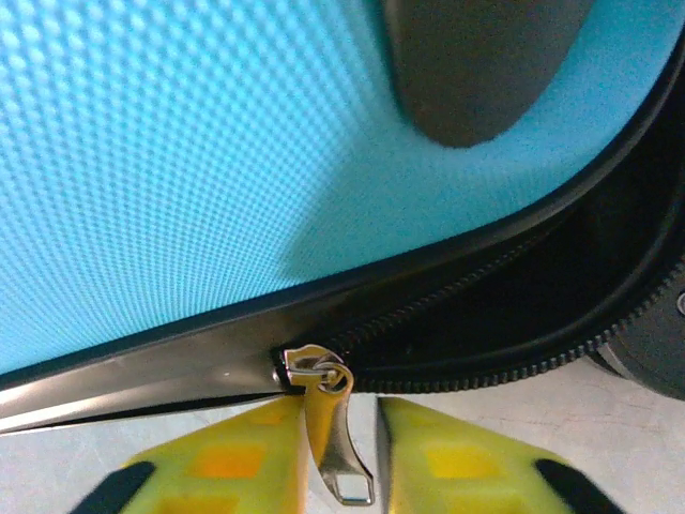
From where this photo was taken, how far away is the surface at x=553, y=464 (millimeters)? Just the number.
63
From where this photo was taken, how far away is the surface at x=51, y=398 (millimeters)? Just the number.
84
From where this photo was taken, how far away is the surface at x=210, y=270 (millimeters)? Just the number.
64
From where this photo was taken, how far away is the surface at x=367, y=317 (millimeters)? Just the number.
78
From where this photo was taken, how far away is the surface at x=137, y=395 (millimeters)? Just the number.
88
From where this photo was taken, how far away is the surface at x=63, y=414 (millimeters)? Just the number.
90
